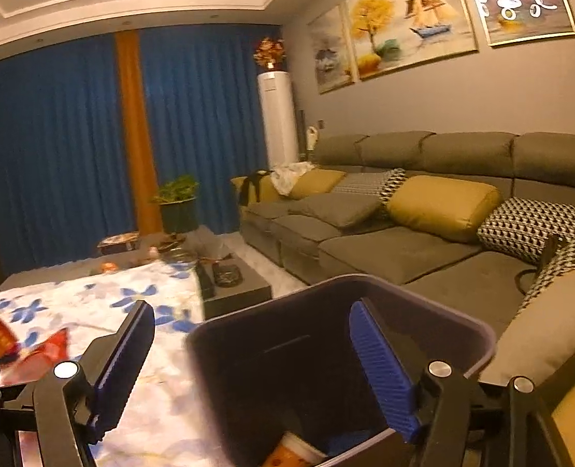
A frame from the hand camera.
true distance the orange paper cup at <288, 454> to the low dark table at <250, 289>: 0.82 m
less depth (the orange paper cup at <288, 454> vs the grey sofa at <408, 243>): The orange paper cup
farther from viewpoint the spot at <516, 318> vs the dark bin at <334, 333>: The spot at <516, 318>
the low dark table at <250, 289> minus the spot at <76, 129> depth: -1.48 m
